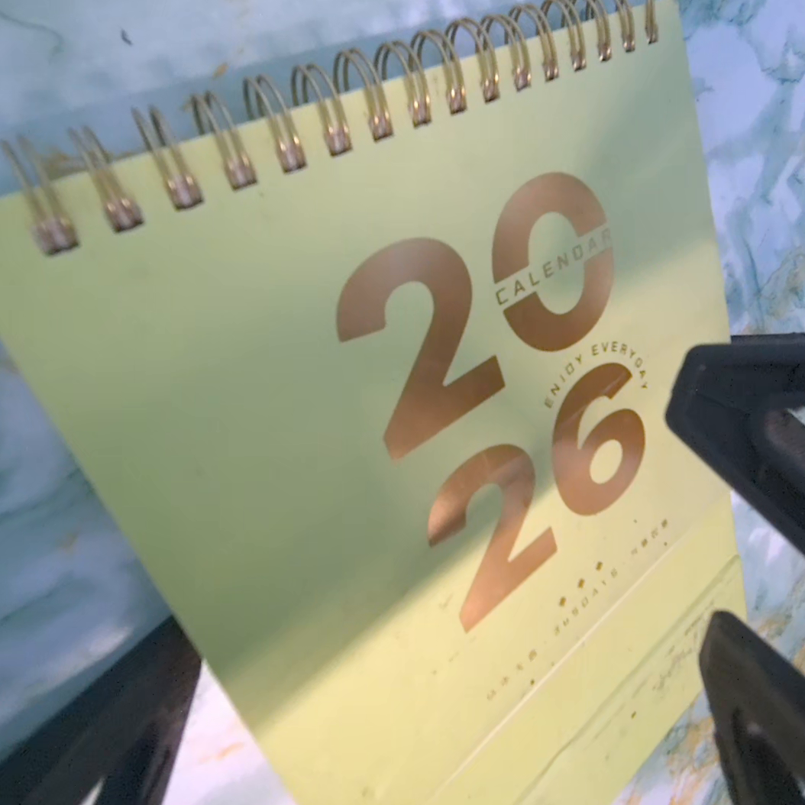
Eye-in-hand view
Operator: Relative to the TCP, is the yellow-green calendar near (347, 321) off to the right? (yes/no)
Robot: no
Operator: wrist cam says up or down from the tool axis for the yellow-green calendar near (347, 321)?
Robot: up
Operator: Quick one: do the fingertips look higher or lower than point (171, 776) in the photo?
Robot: higher
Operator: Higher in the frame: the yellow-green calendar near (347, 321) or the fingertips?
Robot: the yellow-green calendar near (347, 321)
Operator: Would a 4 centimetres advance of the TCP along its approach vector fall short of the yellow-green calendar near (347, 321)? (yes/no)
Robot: no
